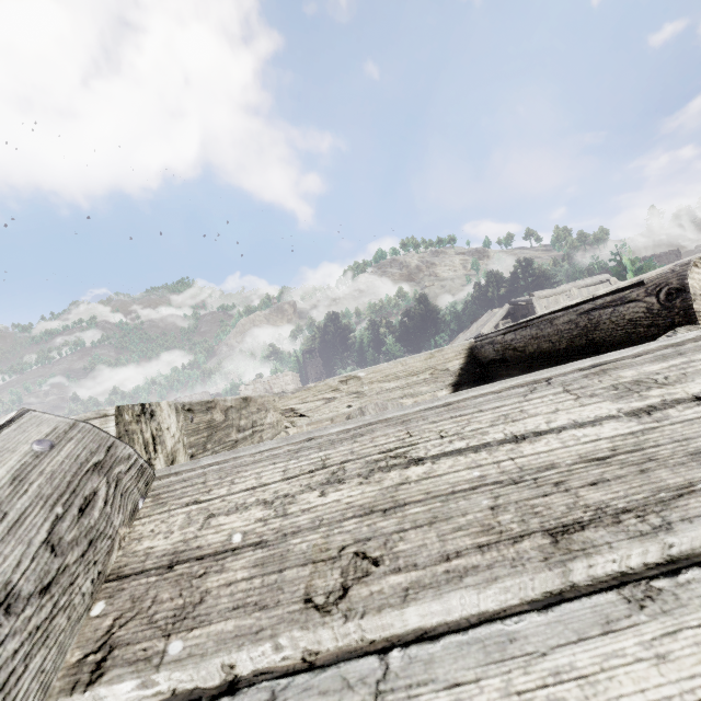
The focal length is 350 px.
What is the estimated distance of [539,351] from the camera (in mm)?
2395

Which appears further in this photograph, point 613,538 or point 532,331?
point 532,331

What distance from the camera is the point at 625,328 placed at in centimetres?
165

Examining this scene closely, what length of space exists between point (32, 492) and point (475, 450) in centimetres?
101

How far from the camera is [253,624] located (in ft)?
2.06

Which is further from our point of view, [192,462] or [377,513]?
[192,462]

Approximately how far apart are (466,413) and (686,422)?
495 mm

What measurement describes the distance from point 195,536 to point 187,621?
200 mm

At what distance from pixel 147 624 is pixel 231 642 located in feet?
0.63

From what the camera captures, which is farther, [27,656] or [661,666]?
[27,656]

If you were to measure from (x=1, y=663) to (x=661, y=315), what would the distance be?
215cm

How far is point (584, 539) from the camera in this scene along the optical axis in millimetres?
637

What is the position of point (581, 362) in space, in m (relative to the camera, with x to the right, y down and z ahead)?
(0.74, 0.04, 1.13)

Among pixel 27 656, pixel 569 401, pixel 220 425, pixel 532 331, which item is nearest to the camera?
pixel 27 656

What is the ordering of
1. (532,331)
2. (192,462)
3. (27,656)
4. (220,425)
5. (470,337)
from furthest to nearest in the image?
(470,337)
(532,331)
(220,425)
(192,462)
(27,656)

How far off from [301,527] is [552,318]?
6.79 feet

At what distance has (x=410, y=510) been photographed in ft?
2.53

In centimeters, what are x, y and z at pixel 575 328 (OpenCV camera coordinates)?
(128, -13, 199)

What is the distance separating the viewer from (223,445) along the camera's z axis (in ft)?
6.16

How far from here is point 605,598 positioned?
551mm

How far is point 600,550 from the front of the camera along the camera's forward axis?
0.61 m

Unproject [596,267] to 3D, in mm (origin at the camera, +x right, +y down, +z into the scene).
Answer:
(53582, -18020, 76375)

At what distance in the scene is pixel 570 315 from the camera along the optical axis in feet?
6.62
